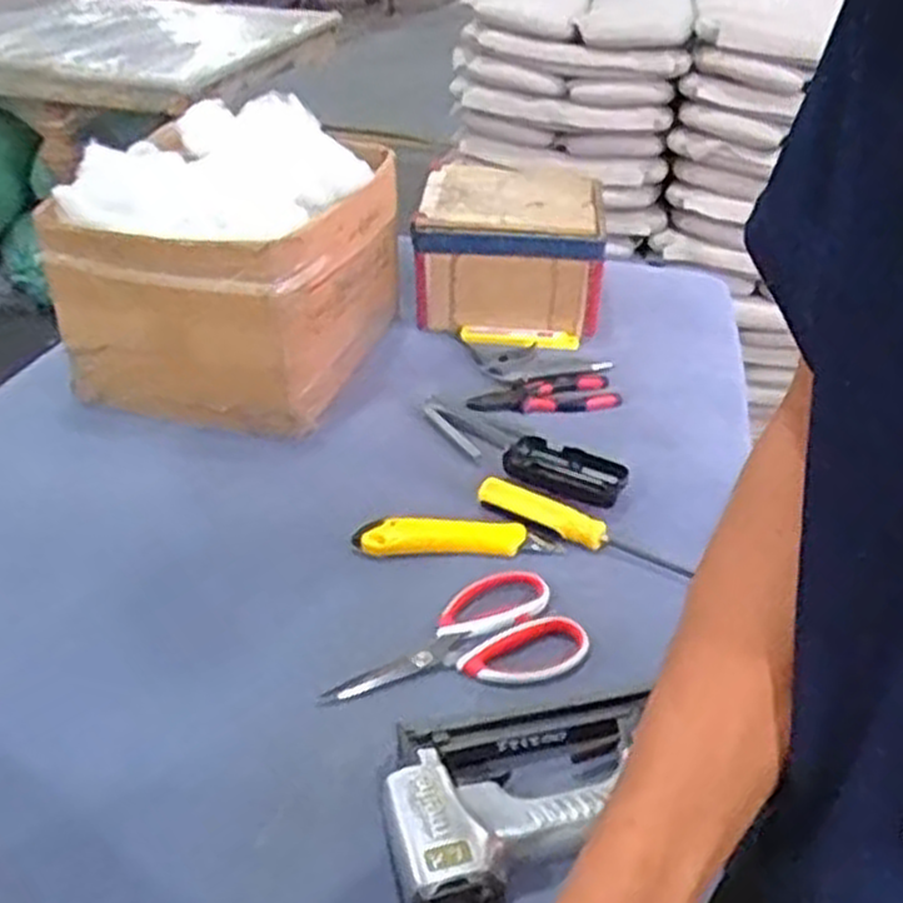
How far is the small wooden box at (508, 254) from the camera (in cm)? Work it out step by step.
Endpoints: (414, 254), (605, 254)
Actual size ≈ 22.9 cm
Size in the image = 605 - 414 = 191 px
Focal length ≈ 940 px
Distance from the camera = focal length * actual size / size in the image = 940 * 22.9 / 191 = 112.7 cm
